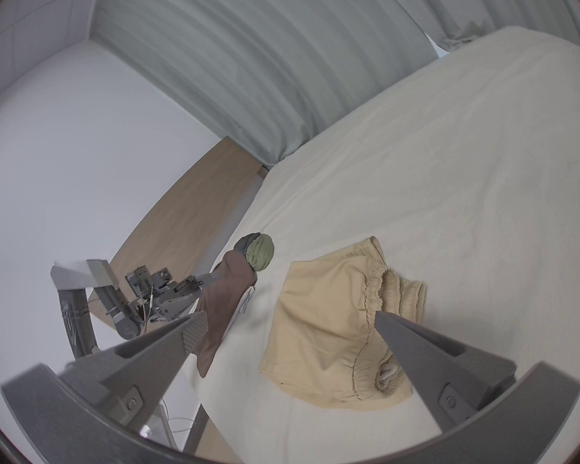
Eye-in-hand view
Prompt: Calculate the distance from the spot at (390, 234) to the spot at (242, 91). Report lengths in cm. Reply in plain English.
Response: The distance from the spot at (390, 234) to the spot at (242, 91) is 132.1 cm.

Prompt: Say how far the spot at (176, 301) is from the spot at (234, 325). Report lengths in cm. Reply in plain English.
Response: The vector from the spot at (176, 301) to the spot at (234, 325) has a length of 25.7 cm.

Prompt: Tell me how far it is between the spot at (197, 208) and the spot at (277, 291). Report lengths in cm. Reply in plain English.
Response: The estimated distance from the spot at (277, 291) to the spot at (197, 208) is 87.2 cm.

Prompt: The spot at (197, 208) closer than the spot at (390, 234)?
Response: Nope.

